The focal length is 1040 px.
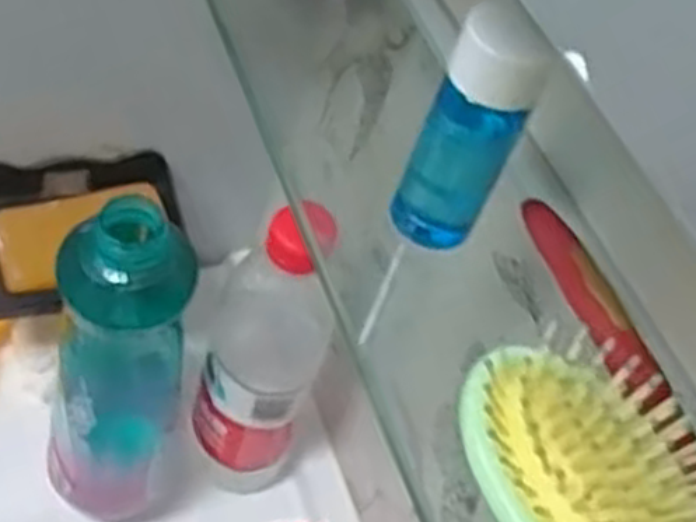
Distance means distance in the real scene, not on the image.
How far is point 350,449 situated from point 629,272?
32.0cm

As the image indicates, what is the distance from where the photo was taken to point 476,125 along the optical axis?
12.52 inches

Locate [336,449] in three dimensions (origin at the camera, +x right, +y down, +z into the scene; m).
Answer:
(-0.010, 0.114, 0.664)

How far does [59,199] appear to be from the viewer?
2.042 feet

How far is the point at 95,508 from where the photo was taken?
1.973ft

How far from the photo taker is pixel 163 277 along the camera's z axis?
475 millimetres

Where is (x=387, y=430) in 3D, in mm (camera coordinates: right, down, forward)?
(17, 87, 575)

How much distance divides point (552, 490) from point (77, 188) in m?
0.418

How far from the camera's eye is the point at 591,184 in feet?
1.247

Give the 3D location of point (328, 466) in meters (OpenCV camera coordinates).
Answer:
(-0.016, 0.125, 0.668)

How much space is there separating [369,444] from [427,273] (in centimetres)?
14.6

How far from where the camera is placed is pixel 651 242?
0.372 meters

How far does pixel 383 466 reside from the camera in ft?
2.112

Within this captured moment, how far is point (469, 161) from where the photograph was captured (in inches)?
12.94

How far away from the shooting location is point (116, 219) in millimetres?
474

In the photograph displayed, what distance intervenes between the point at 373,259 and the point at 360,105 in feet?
0.276
